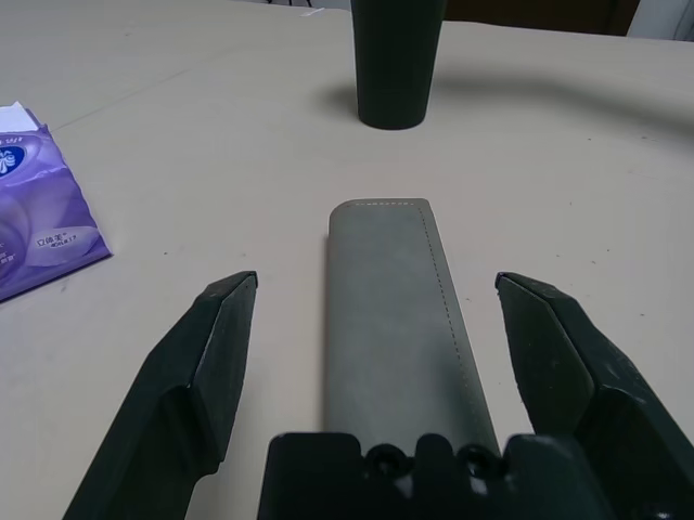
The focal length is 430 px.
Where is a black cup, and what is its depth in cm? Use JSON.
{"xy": [396, 31], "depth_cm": 30.1}
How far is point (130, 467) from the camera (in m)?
0.064
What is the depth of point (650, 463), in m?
0.067
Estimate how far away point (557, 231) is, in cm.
25.1
